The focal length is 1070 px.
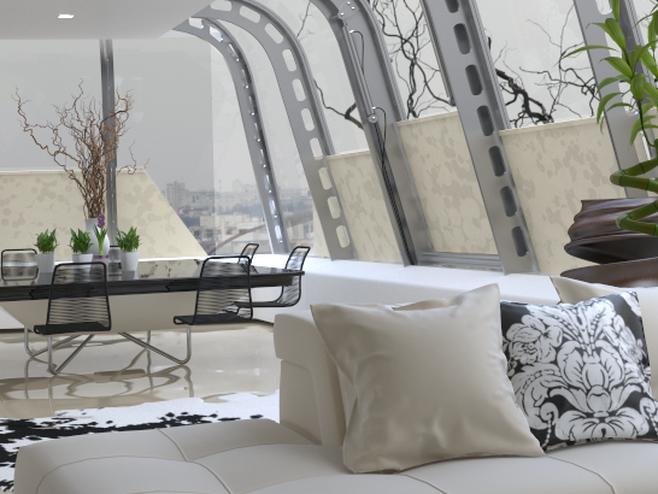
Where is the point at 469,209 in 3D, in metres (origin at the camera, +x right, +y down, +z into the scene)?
(1.07, -0.29, 8.17)

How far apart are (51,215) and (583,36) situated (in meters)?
7.33

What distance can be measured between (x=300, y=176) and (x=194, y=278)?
3751 mm

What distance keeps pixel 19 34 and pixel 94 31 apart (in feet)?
2.27

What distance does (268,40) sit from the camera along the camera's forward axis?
1005 centimetres

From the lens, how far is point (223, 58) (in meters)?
11.2

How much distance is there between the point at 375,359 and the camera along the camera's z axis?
10.3ft

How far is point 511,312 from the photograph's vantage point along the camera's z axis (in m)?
3.40

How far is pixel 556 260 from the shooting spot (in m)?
7.36

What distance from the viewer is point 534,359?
3276 mm

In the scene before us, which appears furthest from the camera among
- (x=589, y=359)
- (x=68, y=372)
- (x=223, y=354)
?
(x=223, y=354)

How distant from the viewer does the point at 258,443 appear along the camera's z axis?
3423 mm

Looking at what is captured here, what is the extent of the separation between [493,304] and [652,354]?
1.99 feet

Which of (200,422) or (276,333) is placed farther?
(200,422)

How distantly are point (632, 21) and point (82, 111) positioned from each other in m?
7.01

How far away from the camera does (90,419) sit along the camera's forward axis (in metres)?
6.35

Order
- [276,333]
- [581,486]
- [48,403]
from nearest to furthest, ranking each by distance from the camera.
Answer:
[581,486] < [276,333] < [48,403]

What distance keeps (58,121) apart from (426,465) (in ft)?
30.0

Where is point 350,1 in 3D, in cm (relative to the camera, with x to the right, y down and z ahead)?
(17, -200, 861)

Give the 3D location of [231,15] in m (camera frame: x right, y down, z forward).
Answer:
(-0.91, -2.17, 9.90)

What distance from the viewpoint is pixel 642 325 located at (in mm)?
3511

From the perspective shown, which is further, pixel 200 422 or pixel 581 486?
pixel 200 422

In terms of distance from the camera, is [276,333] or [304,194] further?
[304,194]
